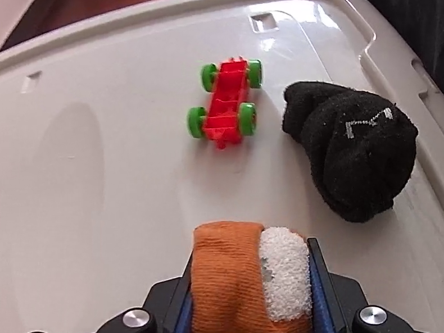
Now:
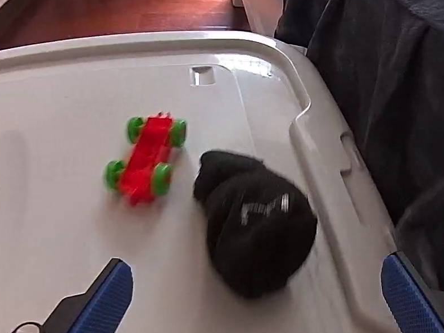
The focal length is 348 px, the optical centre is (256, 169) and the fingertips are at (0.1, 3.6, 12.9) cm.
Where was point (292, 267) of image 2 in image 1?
[402, 180]
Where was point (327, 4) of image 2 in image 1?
out of view
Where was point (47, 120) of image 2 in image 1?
[112, 86]
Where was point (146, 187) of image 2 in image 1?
[234, 128]
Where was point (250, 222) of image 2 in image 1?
[358, 137]
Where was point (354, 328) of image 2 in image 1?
out of view
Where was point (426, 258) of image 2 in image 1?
out of view
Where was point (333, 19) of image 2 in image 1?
out of view
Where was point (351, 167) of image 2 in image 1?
[427, 90]
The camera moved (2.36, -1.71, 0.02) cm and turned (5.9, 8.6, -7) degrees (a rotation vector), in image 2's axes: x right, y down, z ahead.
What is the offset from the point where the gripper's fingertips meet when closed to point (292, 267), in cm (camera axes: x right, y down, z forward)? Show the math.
In image 1: (402, 180)
Lens distortion: too large to triangulate
Depth ≈ 15.0 cm
Right of the camera = (x - centre x) × depth / focal length = (292 - 256) × 15.0 / 348 = 1.6 cm
Down from the camera = (y - centre y) × depth / focal length = (267 - 169) × 15.0 / 348 = 4.2 cm
Offset = (right, down, depth) - fingertips = (1.6, 4.2, 15.0) - (0.1, 3.6, 12.9) = (1.5, 0.6, 2.1) cm
Would the fingertips close on that exact spot? no
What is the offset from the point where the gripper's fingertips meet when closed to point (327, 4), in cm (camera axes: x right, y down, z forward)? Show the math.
In image 1: out of view, so can't triangulate
Depth ≈ 28.9 cm
Right of the camera ≈ 6.5 cm
Down from the camera ≈ -15.2 cm
Offset = (right, down, depth) - fingertips = (6.5, -15.2, 28.9) - (0.1, 3.6, 12.9) = (6.4, -18.8, 16.0) cm
Would the fingertips close on that exact spot? no
